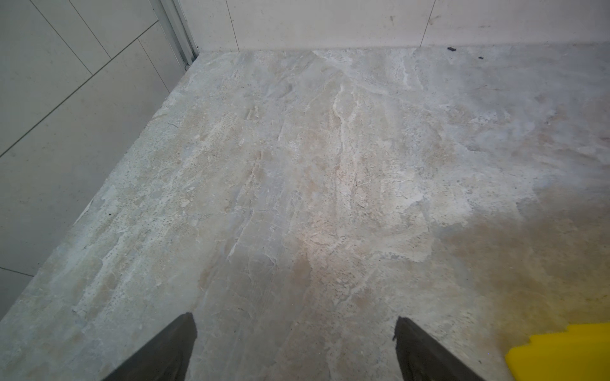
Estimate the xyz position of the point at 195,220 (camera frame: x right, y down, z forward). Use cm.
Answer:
(-8.9, 1.8, 18.6)

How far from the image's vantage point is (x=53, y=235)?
0.227 meters

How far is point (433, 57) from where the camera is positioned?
28.2cm

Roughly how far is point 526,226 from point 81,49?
46.4 cm

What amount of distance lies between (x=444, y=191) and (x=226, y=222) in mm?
186

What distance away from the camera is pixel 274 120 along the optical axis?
0.246m

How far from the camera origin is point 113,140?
284 mm

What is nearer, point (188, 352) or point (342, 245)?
point (188, 352)

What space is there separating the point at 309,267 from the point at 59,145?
0.294m

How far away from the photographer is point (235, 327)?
14.1 cm

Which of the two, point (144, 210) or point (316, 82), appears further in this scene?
point (316, 82)

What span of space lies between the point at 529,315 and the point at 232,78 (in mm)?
368

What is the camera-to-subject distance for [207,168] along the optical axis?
0.217 m

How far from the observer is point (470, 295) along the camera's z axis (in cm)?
13.9

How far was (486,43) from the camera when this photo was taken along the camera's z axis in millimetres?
318

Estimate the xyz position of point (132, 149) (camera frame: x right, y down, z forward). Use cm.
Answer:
(-18.9, -5.3, 24.4)

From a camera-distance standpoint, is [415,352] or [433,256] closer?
[415,352]

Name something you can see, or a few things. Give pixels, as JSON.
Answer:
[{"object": "bin", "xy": [561, 352]}]
